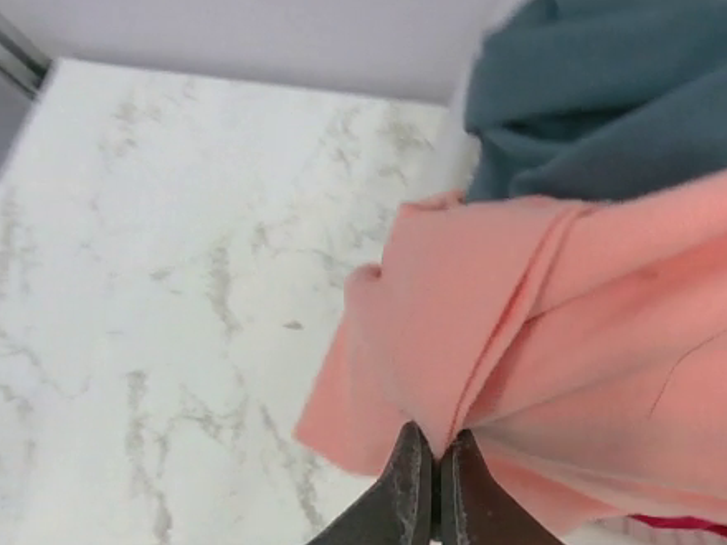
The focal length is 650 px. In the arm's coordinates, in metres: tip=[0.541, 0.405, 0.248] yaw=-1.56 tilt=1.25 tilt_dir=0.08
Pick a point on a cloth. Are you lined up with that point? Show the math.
Cloth: at (608, 94)
Spot straight below the gripper: (525, 534)
Offset right in the picture ≈ 0.055 m
Offset up in the picture ≈ 0.146 m
Picture right, in the arm's axes = (cos(yaw), sin(yaw)) = (cos(-1.56), sin(-1.56)) = (0.011, -1.000)
Picture up, in the arm's axes = (-sin(yaw), cos(yaw)) = (1.000, 0.011)
Move = offset right × picture right + offset up × picture up = 0.055 × (0.011, -1.000) + 0.146 × (1.000, 0.011) = (0.147, -0.053) m
Target = tip + move = (0.541, 0.405) + (0.147, -0.053) = (0.688, 0.352) m
Distance to move = √(0.147² + (-0.053)²) = 0.156 m
Lined up (within 0.02 m)? 0.156 ≥ 0.02, so no
